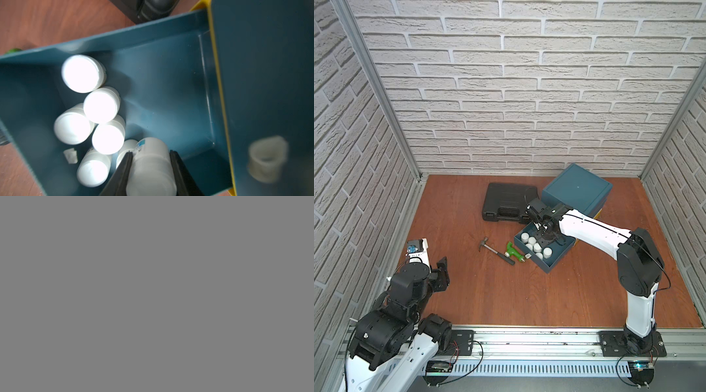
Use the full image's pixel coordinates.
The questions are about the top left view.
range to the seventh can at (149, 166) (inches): 3
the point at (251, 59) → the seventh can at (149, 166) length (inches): 3
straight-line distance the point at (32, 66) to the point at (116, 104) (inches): 3
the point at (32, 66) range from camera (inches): 4
